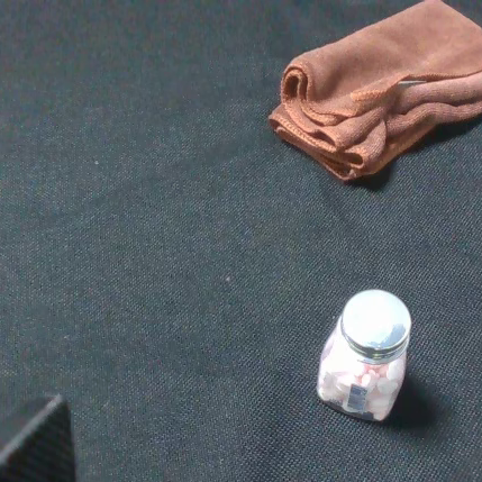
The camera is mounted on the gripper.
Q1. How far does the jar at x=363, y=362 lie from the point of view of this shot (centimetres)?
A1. 30.9 cm

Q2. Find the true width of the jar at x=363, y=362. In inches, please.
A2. 1.5 in

